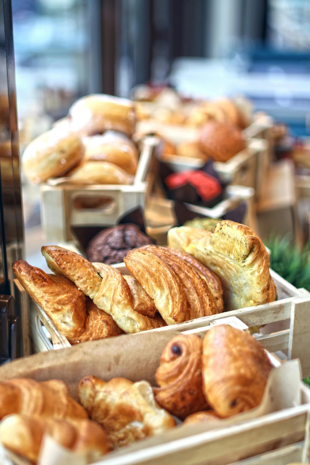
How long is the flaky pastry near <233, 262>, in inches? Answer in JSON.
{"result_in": 5.4}
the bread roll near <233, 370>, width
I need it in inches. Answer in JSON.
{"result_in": 2.6}
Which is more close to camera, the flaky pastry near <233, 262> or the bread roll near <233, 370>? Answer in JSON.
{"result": "bread roll"}
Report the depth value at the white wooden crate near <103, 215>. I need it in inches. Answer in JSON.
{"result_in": 44.5}
